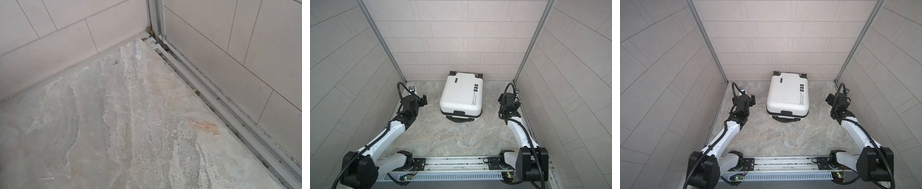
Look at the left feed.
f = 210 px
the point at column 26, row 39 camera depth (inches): 16.4
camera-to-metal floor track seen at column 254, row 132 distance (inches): 14.7
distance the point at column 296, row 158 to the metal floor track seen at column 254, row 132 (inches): 2.7
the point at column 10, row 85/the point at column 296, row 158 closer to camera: point at column 296, row 158
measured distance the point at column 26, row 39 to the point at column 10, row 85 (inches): 4.2
